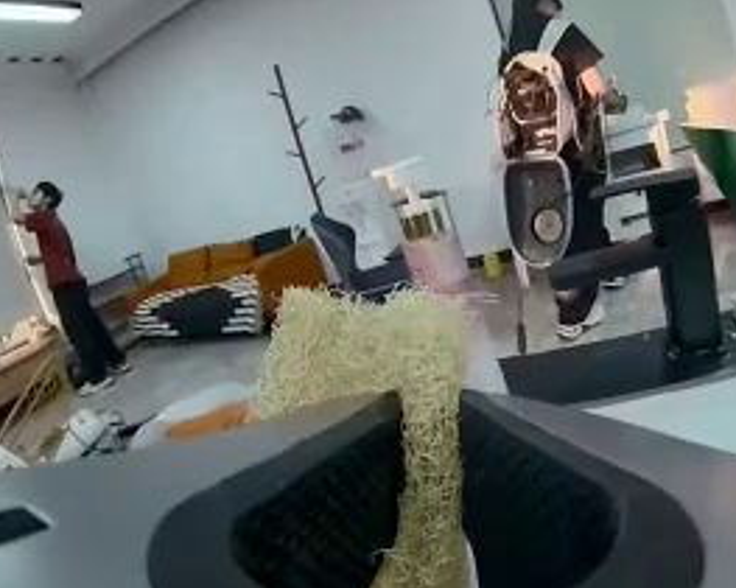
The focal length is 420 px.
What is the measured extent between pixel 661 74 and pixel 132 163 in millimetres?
4500

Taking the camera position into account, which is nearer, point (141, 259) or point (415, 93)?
point (415, 93)

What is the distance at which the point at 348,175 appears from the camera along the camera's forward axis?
114.50 inches

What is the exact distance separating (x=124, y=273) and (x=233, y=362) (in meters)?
2.13

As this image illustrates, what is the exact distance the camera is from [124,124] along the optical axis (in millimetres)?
3630

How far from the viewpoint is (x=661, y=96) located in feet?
6.87

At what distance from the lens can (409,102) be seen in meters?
2.66

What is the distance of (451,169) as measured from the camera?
2.73 meters

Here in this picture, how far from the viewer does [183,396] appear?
260.7 cm

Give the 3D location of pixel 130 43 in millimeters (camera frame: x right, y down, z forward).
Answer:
(-2305, -2165, 3285)

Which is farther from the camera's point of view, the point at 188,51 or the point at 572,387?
the point at 188,51

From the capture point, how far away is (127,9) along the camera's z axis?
2985 millimetres

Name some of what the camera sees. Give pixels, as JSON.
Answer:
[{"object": "sponge", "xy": [370, 379]}]

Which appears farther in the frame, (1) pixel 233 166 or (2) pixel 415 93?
(1) pixel 233 166

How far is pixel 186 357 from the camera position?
10.493 ft

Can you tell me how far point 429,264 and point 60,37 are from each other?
14.611 feet

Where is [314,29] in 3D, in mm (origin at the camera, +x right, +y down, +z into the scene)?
(-444, -1879, 2684)

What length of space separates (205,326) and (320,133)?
170.1cm
